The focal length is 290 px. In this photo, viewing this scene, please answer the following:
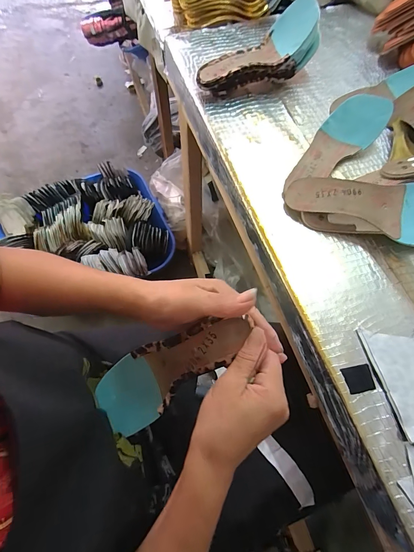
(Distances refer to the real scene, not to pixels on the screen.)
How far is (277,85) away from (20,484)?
66.3 centimetres

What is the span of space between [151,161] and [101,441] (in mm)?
1359

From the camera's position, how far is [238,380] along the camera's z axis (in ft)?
0.858

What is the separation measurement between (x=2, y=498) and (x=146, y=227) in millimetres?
895

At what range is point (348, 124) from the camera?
469 millimetres

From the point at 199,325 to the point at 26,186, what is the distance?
1439 millimetres

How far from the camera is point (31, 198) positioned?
1.077 meters

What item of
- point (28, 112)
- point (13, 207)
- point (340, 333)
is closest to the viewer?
point (340, 333)

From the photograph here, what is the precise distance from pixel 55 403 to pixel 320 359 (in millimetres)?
278

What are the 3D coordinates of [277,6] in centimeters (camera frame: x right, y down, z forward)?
(15.0, -57.2, 62.1)

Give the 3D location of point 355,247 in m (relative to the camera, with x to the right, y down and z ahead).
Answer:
(0.205, -0.040, 0.402)

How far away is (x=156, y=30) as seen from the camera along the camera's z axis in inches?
25.96

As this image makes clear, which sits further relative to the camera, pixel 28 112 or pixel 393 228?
pixel 28 112

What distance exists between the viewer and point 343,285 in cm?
37.3

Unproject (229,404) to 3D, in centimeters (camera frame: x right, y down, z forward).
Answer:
(1.9, 11.0, 25.0)

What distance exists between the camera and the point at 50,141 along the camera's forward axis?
1470 mm

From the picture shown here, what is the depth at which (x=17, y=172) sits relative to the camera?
140.0cm

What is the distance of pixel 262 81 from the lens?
20.91 inches

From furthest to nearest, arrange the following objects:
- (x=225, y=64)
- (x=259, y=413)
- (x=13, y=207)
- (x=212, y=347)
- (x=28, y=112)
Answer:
(x=28, y=112), (x=13, y=207), (x=225, y=64), (x=212, y=347), (x=259, y=413)

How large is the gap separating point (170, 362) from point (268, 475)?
0.229 metres

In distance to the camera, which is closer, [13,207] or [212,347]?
[212,347]

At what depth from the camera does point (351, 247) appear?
1.320 feet

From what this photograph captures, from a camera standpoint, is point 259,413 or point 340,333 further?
point 340,333
